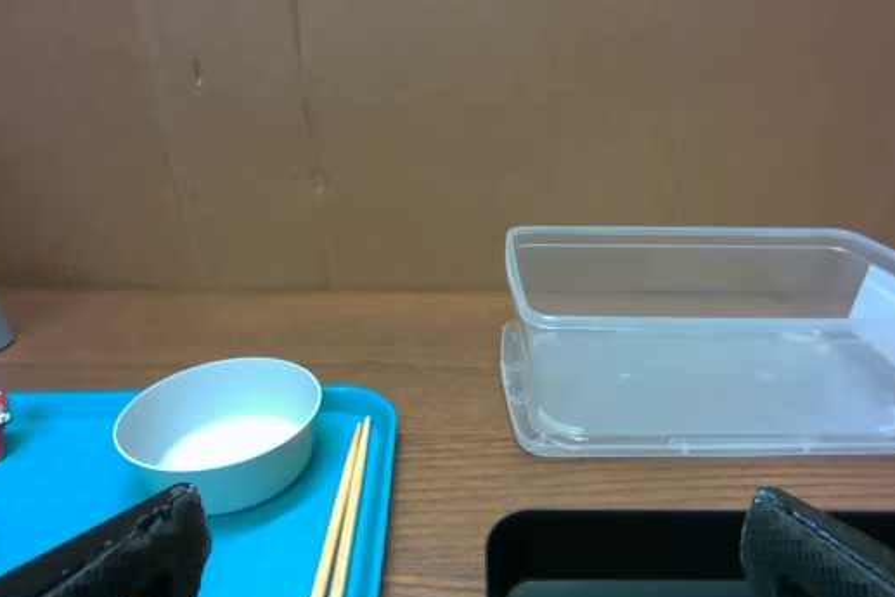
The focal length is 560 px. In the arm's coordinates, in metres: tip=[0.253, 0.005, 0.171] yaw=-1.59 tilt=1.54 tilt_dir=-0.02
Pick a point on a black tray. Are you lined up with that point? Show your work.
Black tray: at (584, 564)
Where the gripper would land if lowered vertically: below the picture
Error right in the picture ≈ 0.058 m
Error up in the picture ≈ 0.130 m
Picture right, in the arm's axes = (cos(yaw), sin(yaw)) = (cos(-1.59), sin(-1.59)) = (-0.019, -1.000)
Picture up, in the arm's axes = (-sin(yaw), cos(yaw)) = (1.000, -0.019)
Move = error right × picture right + error up × picture up = 0.058 × (-0.019, -1.000) + 0.130 × (1.000, -0.019) = (0.129, -0.060) m
New position = tip + move = (0.253, 0.005) + (0.129, -0.060) = (0.382, -0.055) m
Length of the move = √(0.129² + (-0.060)²) = 0.142 m
Lined up (within 0.02 m)? 0.142 ≥ 0.02, so no
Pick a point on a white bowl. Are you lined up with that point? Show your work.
White bowl: at (213, 430)
Where the gripper would land if lowered vertically: below the picture
Error right in the picture ≈ -0.183 m
Error up in the picture ≈ 0.246 m
Picture right, in the arm's axes = (cos(yaw), sin(yaw)) = (cos(-1.59), sin(-1.59)) = (-0.019, -1.000)
Picture up, in the arm's axes = (-sin(yaw), cos(yaw)) = (1.000, -0.019)
Move = error right × picture right + error up × picture up = -0.183 × (-0.019, -1.000) + 0.246 × (1.000, -0.019) = (0.249, 0.178) m
New position = tip + move = (0.253, 0.005) + (0.249, 0.178) = (0.502, 0.183) m
Length of the move = √(0.249² + 0.178²) = 0.306 m
Lined up (within 0.02 m)? 0.306 ≥ 0.02, so no
